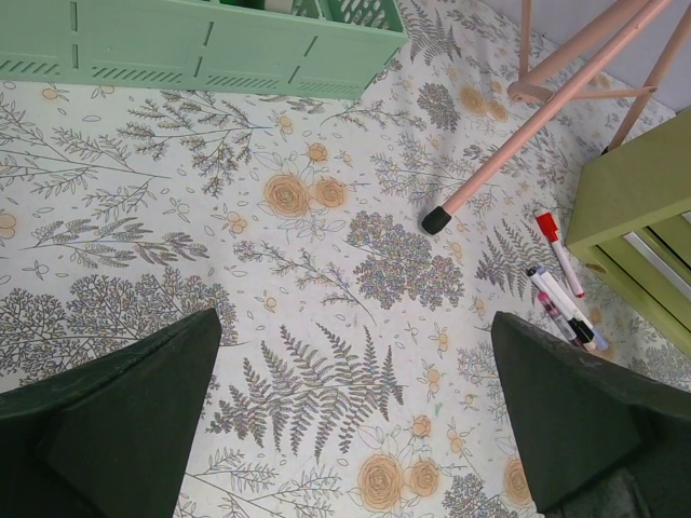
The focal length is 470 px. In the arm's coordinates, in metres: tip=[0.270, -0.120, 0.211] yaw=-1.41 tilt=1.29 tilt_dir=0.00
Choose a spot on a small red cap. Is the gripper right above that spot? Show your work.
Small red cap: pixel (544, 220)
Where the gripper would land: (210, 387)
Error right in the image ≈ 0.350 m
Error up in the image ≈ 0.206 m
Image right, in the arm's axes = (cos(yaw), sin(yaw)) = (cos(-1.41), sin(-1.41)) = (0.160, -0.987)
Image up, in the arm's axes = (-sin(yaw), cos(yaw)) = (0.987, 0.160)
Move = error right × image right + error up × image up = 0.350 × (0.160, -0.987) + 0.206 × (0.987, 0.160) = (0.259, -0.312) m
New position = tip + move = (0.270, -0.120) + (0.259, -0.312) = (0.529, -0.432) m
Length of the move = √(0.259² + (-0.312)²) = 0.405 m
Lined up (within 0.02 m)? 0.405 ≥ 0.02, so no
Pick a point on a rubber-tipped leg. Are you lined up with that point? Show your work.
Rubber-tipped leg: pixel (436, 220)
Where the gripper would land: (210, 387)
Error right in the image ≈ 0.184 m
Error up in the image ≈ 0.161 m
Image right, in the arm's axes = (cos(yaw), sin(yaw)) = (cos(-1.41), sin(-1.41)) = (0.160, -0.987)
Image up, in the arm's axes = (-sin(yaw), cos(yaw)) = (0.987, 0.160)
Move = error right × image right + error up × image up = 0.184 × (0.160, -0.987) + 0.161 × (0.987, 0.160) = (0.188, -0.156) m
New position = tip + move = (0.270, -0.120) + (0.188, -0.156) = (0.458, -0.276) m
Length of the move = √(0.188² + (-0.156)²) = 0.244 m
Lined up (within 0.02 m)? 0.244 ≥ 0.02, so no
